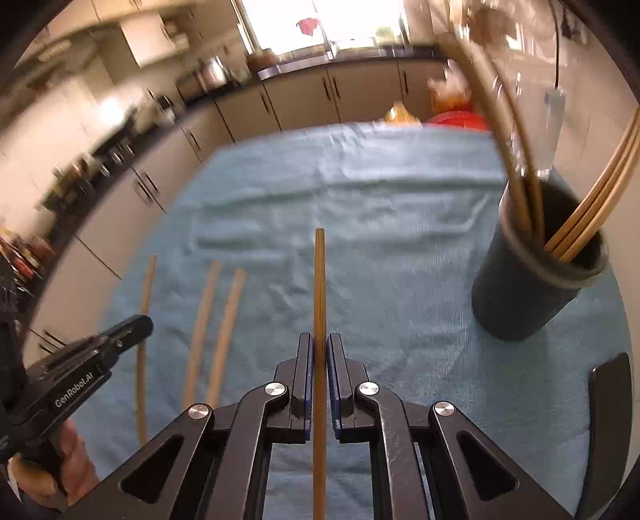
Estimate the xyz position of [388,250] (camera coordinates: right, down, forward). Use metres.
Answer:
(0.068, -0.024, 0.218)

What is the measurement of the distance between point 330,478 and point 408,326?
0.410 feet

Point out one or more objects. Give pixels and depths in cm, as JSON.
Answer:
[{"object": "blue cloth", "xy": [400, 239], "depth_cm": 22.2}, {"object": "dark holder", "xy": [520, 296], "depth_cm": 10.5}]

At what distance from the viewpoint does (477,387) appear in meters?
0.132

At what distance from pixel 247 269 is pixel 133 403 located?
20.0 centimetres

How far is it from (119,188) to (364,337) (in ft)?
3.567

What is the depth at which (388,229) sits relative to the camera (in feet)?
0.762

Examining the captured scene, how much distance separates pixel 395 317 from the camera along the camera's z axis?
18.1cm

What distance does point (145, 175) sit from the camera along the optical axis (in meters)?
0.843

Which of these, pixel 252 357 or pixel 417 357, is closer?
pixel 417 357

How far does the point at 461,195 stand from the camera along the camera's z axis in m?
0.236

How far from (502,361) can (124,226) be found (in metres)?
1.167

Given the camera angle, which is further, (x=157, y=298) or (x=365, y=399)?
(x=157, y=298)

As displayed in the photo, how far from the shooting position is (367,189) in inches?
10.85

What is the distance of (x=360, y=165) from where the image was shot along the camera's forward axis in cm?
30.9

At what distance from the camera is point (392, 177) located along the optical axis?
0.913ft

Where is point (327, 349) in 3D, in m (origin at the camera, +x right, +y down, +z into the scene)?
(0.006, 0.034, 0.111)

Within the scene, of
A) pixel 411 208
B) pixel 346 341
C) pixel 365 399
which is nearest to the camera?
pixel 365 399
